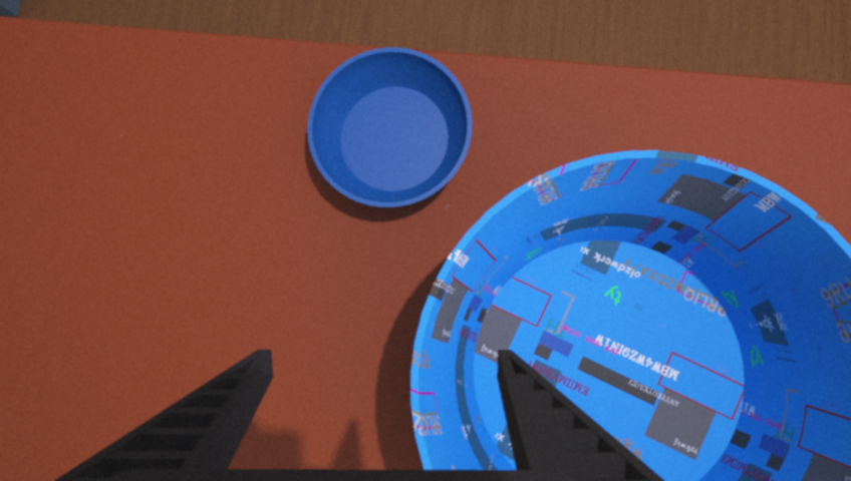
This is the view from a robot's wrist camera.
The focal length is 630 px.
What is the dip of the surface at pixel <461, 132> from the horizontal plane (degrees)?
66
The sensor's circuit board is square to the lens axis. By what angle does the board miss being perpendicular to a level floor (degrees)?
81
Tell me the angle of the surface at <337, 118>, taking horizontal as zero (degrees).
57
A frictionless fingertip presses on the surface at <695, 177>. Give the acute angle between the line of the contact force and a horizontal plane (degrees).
13
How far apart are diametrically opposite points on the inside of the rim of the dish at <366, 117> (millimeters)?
93
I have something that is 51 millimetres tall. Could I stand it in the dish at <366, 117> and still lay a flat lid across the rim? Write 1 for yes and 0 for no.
0
